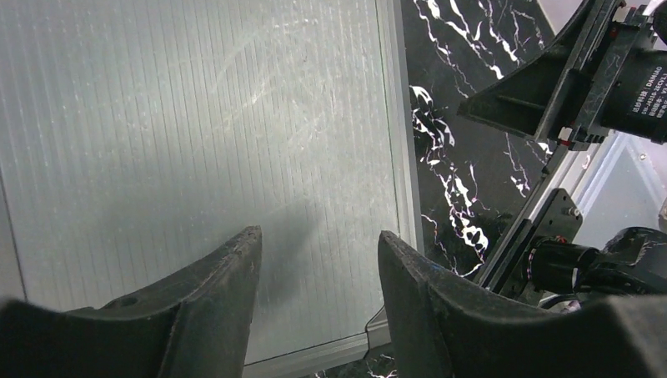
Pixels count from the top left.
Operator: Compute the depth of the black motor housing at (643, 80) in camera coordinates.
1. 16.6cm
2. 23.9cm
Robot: 2
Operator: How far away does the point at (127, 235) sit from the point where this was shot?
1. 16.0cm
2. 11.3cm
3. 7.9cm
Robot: 1
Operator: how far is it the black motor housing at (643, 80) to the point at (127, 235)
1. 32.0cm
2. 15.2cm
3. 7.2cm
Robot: 1
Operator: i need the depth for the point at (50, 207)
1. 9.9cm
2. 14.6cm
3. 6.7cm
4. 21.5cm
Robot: 2
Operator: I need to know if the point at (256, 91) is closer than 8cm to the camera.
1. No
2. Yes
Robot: 1
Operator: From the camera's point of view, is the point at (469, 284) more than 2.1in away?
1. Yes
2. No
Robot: 1
